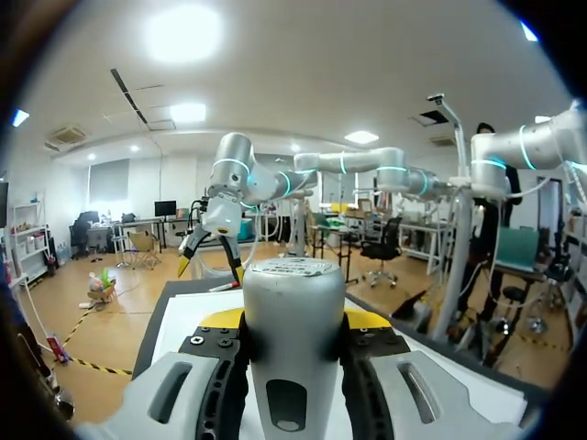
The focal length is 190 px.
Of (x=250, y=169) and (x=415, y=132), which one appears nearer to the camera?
(x=250, y=169)

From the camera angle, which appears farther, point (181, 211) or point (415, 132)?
point (181, 211)

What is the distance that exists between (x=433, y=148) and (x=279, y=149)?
4114mm

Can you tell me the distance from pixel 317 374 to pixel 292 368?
0.013 metres

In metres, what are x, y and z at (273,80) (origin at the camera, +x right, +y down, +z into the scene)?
(-0.314, -1.877, 1.945)

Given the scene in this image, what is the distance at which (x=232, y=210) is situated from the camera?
414 millimetres

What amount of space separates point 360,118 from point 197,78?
2745 millimetres

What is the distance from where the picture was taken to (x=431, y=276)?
242.1cm

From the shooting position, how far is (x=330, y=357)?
76mm

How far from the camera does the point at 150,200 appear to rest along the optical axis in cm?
387.4

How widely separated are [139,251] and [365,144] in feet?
18.128

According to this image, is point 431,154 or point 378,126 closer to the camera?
point 378,126

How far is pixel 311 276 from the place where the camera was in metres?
0.075

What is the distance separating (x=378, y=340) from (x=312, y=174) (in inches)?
33.04

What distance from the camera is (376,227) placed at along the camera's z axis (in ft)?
14.300

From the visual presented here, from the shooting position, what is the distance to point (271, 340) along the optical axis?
72mm

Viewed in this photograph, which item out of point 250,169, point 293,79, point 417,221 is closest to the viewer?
point 250,169

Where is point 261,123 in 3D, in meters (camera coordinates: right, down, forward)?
(-0.718, -2.045, 3.390)

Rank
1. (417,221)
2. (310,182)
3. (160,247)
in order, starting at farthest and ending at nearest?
(160,247) > (417,221) > (310,182)

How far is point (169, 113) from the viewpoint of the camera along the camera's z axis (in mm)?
2248

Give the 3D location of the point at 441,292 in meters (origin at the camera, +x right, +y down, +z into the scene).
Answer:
(1.823, 0.839, 1.872)

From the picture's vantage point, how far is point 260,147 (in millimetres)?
4593

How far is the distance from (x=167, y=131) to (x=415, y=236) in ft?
17.641
